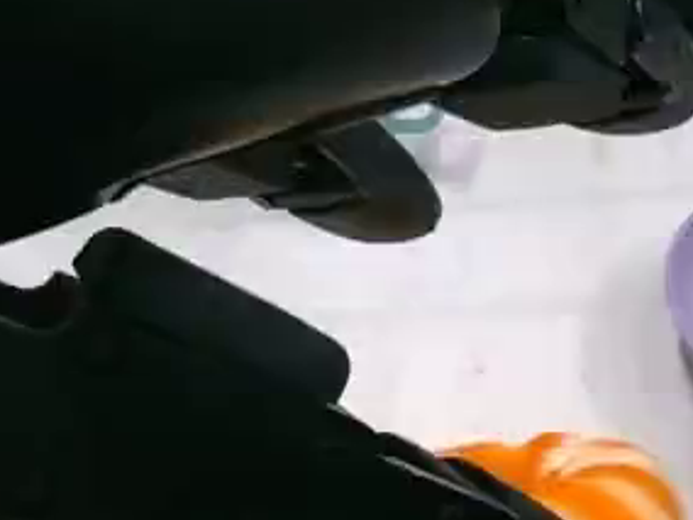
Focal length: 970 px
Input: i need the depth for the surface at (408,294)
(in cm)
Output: Depth: 39.3 cm.
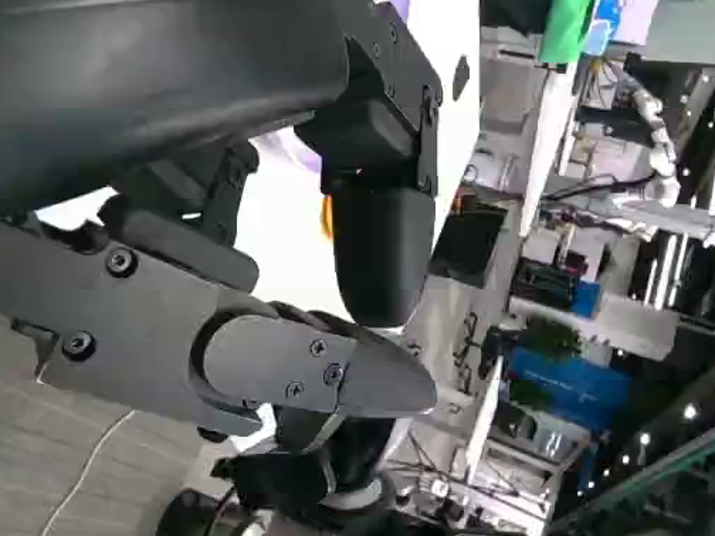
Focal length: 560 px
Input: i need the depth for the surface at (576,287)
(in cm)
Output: Depth: 518.4 cm.
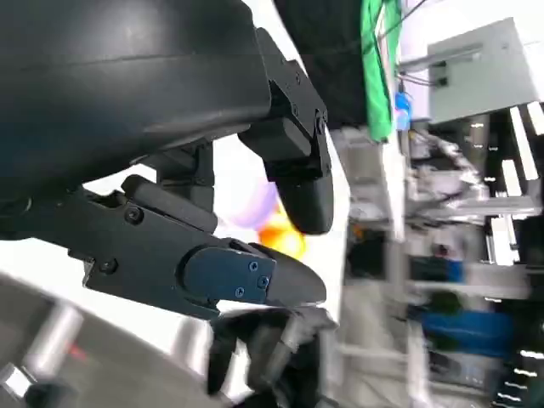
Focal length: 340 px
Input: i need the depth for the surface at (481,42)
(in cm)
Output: Depth: 138.5 cm.
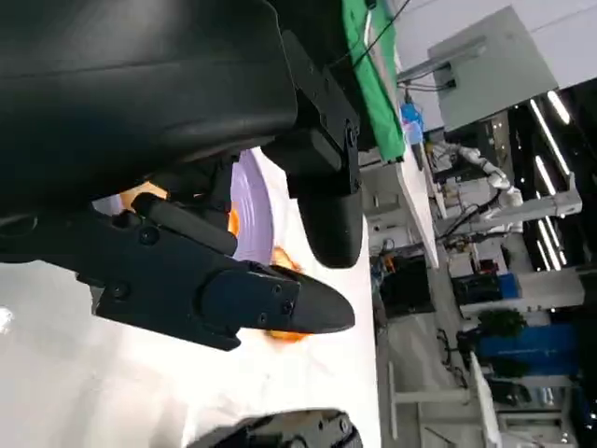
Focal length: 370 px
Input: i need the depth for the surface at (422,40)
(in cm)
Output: Depth: 211.0 cm.
